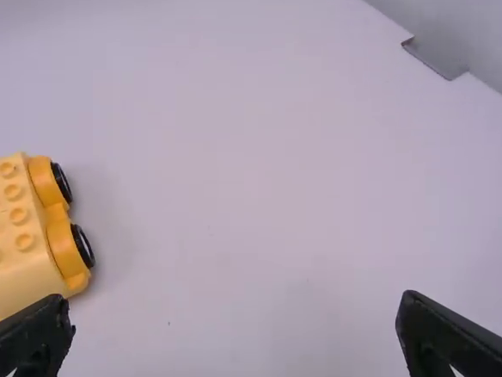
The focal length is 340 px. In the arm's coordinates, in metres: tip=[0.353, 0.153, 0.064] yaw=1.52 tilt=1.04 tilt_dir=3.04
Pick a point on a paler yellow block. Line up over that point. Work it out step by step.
Paler yellow block: at (28, 253)
Where the gripper would land: (218, 358)
Offset right in the image ≈ -0.094 m
Offset up in the image ≈ 0.040 m
Image right, in the arm's axes = (cos(yaw), sin(yaw)) = (cos(1.52), sin(1.52)) = (0.051, 0.999)
Image up, in the arm's axes = (-sin(yaw), cos(yaw)) = (-0.999, 0.051)
Move = offset right × image right + offset up × image up = -0.094 × (0.051, 0.999) + 0.040 × (-0.999, 0.051) = (-0.045, -0.092) m
Goal = tip + move = (0.353, 0.153) + (-0.045, -0.092) = (0.308, 0.061) m
Distance to move = √((-0.045)² + (-0.092)²) = 0.102 m
Lined up already (within 0.02 m)? 0.102 ≥ 0.02, so no
